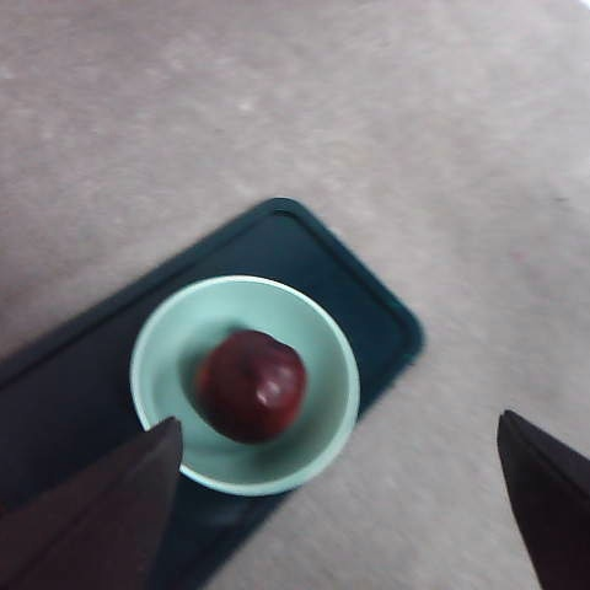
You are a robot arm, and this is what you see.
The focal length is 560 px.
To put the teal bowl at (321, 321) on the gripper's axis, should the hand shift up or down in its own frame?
down
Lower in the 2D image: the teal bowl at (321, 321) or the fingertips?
the fingertips
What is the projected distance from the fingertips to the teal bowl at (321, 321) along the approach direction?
20.8 cm
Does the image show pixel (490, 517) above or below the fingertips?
below
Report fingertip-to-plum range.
18.8 cm
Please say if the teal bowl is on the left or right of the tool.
left
